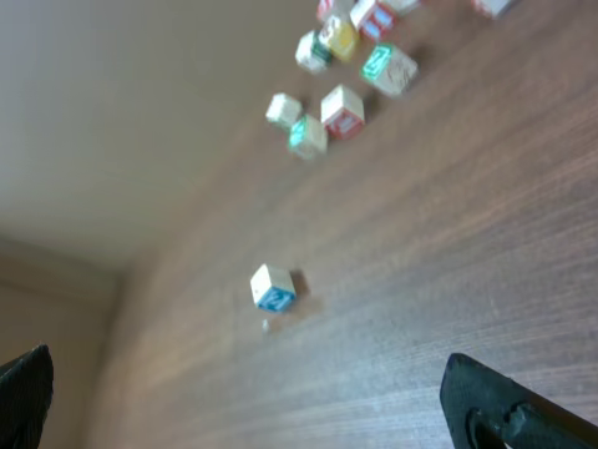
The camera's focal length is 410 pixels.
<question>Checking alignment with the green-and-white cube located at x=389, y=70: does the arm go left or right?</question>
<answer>right</answer>
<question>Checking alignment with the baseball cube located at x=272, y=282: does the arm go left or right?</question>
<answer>right</answer>
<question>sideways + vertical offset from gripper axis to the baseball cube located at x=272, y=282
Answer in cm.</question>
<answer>right: 2.1 cm and down: 13.4 cm</answer>
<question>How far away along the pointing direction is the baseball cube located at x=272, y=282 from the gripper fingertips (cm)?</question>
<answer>24.7 cm</answer>
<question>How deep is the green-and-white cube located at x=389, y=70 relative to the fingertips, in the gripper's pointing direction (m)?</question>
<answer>0.295 m</answer>
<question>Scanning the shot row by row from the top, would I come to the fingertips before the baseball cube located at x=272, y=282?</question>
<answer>no</answer>
